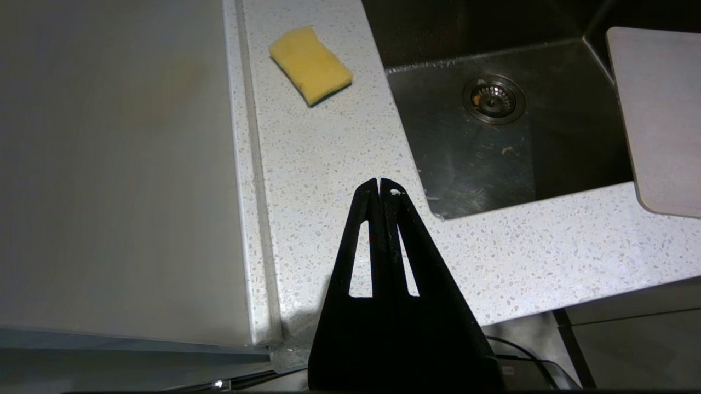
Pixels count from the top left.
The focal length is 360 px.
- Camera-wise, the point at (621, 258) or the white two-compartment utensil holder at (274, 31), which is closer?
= white two-compartment utensil holder not found
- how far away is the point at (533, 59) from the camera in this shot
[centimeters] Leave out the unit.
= 72.0
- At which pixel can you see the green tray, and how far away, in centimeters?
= not in frame
